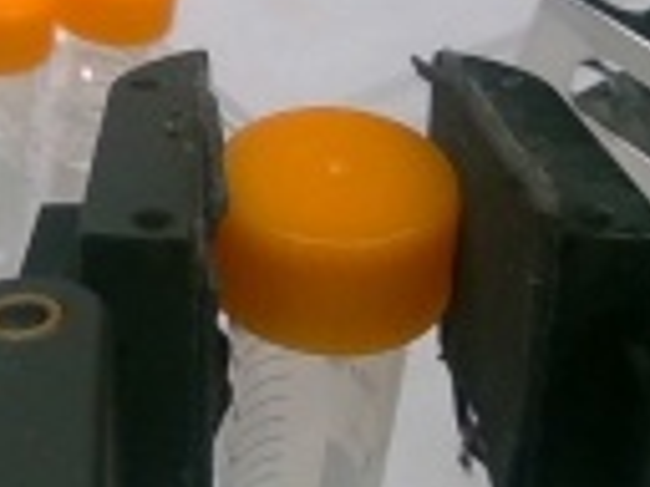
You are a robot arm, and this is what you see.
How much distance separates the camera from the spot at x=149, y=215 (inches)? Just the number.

3.2

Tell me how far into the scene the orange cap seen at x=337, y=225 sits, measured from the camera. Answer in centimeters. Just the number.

9.5

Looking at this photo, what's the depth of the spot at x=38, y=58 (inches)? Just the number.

6.6

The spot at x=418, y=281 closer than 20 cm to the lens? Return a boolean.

True

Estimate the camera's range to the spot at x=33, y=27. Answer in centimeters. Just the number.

16.4

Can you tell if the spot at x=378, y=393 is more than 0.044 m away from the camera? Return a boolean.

True

